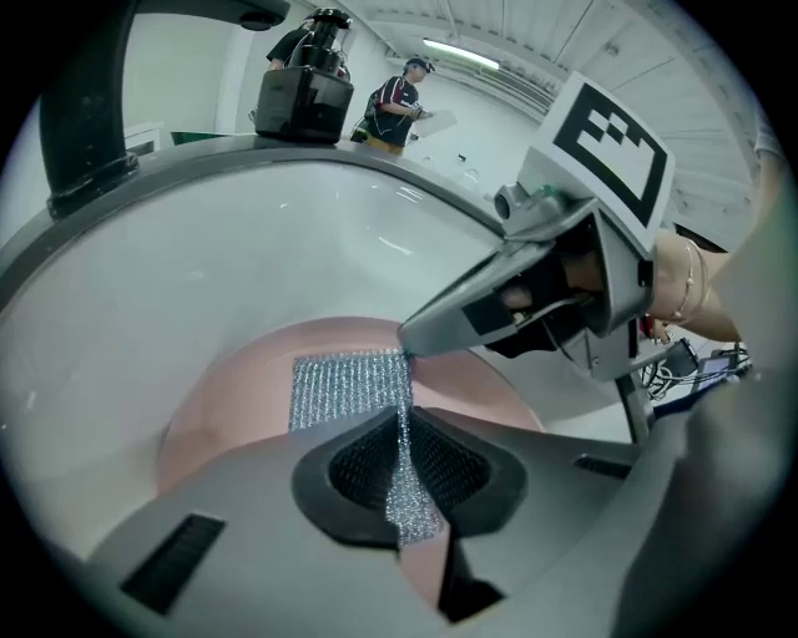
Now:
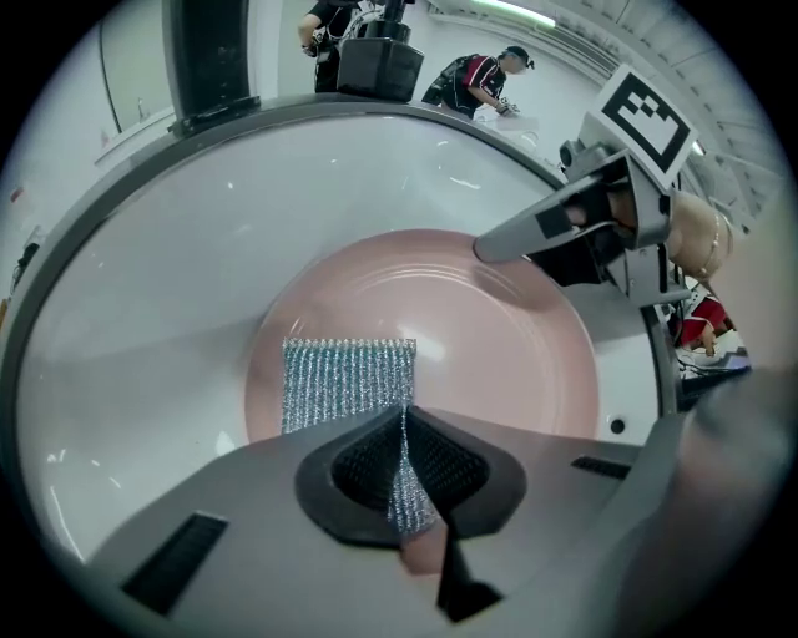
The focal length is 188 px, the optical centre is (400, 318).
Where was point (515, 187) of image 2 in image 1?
[455, 240]
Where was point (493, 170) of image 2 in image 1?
[426, 221]
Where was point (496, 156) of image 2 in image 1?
[431, 204]
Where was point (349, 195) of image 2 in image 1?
[244, 272]
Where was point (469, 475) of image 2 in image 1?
on the gripper
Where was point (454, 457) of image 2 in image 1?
on the gripper
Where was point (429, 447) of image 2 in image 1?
on the gripper
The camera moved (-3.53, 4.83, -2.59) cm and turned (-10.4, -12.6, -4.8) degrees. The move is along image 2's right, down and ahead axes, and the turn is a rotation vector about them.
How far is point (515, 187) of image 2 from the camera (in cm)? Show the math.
In image 1: (455, 240)
Lens distortion: too large to triangulate
Estimated depth ≈ 16.9 cm
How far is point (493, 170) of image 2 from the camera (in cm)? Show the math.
In image 1: (426, 221)
Lens distortion: too large to triangulate
Estimated depth ≈ 17.0 cm
